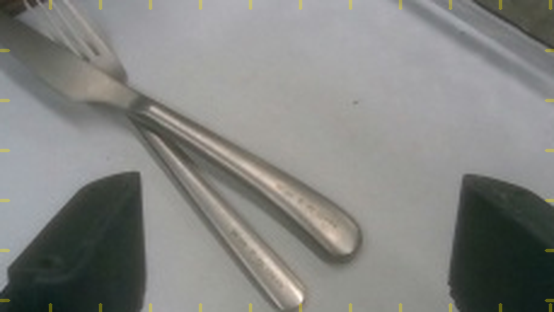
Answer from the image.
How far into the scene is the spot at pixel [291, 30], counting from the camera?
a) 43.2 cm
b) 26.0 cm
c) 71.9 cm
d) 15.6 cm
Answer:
b
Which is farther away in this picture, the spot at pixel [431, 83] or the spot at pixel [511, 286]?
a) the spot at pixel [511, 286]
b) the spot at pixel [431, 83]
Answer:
b
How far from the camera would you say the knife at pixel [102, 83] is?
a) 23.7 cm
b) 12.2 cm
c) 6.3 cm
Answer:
a
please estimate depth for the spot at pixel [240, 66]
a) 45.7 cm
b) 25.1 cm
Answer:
b
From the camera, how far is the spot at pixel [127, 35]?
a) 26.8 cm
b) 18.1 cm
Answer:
a
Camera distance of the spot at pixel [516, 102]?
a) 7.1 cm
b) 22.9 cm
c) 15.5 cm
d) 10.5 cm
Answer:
b
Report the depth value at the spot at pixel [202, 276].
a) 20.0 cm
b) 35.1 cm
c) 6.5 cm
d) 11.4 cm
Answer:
a
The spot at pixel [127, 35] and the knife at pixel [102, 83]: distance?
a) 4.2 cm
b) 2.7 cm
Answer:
a
